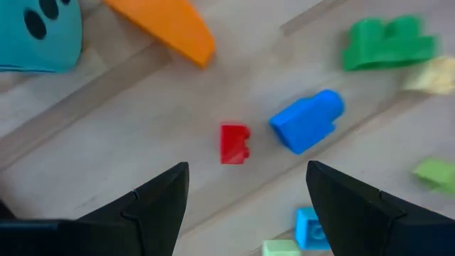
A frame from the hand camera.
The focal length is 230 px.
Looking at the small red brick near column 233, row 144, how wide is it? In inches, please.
Around 0.9 in across.

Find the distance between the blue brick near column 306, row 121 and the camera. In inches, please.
Approximately 7.3 in.

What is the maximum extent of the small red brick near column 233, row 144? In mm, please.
33 mm, roughly.

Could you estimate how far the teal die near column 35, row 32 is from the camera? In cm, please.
Roughly 14.3 cm from the viewpoint.

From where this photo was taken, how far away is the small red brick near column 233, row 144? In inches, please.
The small red brick near column 233, row 144 sits about 7.4 in away.

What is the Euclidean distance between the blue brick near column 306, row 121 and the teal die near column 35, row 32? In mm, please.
About 196 mm apart.

